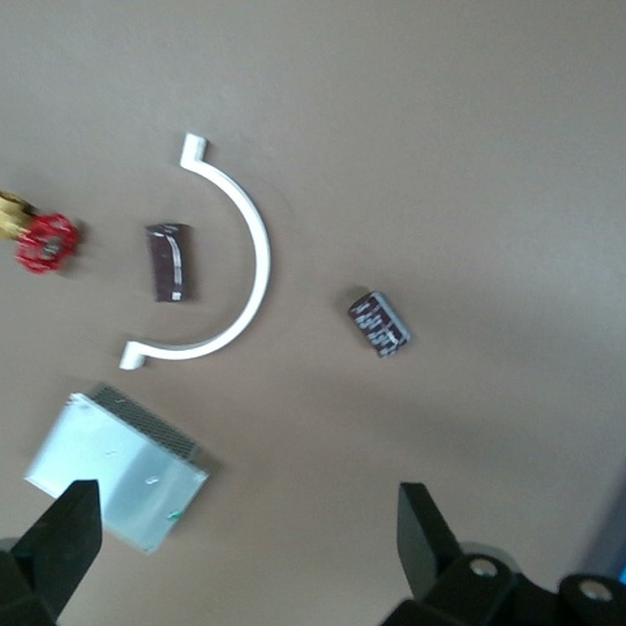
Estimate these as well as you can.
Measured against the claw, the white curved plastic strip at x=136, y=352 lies left.
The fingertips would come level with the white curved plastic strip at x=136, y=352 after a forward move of 26cm.
